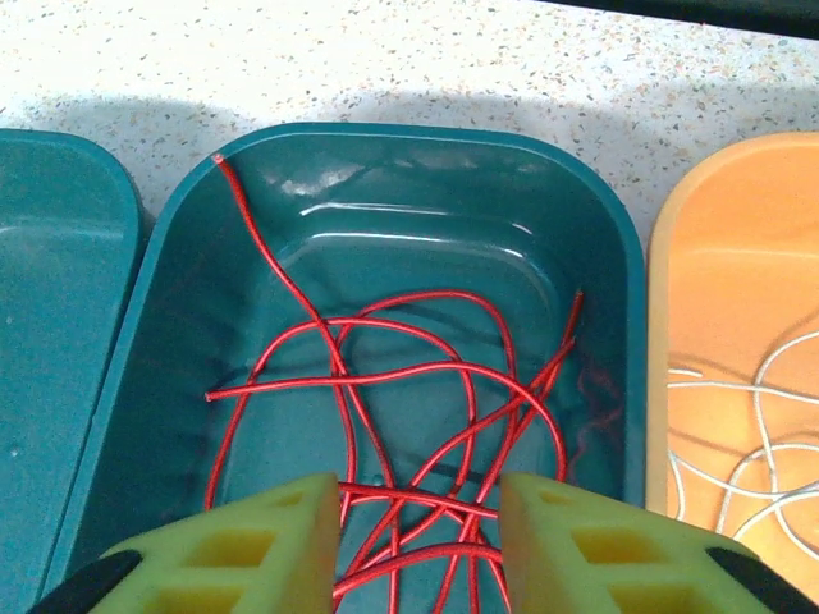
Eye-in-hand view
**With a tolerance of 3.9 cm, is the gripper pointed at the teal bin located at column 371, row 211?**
yes

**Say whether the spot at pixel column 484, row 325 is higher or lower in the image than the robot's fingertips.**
higher

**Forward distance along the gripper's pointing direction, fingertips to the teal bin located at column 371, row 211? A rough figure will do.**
approx. 15 cm

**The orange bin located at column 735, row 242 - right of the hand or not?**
yes

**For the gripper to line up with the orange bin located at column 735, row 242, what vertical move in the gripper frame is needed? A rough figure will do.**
up by 1 cm

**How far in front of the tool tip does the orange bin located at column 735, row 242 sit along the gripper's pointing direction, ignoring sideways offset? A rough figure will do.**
approx. 12 cm

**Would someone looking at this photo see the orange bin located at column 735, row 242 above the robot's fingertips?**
yes

